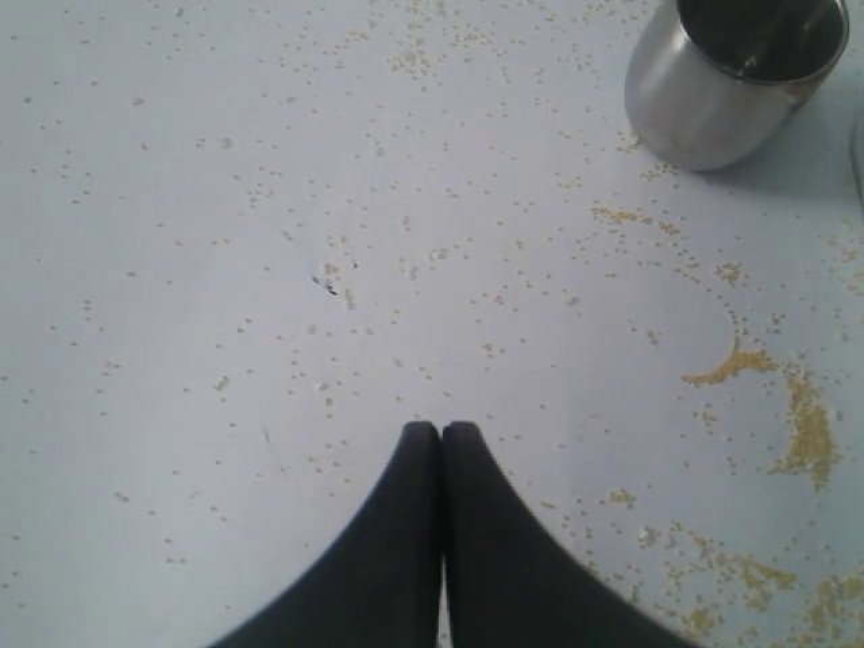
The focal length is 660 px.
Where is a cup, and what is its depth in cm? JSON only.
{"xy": [722, 80], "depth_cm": 25.1}
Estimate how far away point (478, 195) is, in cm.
31.0
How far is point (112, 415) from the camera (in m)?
0.275
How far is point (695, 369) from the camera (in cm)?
28.5
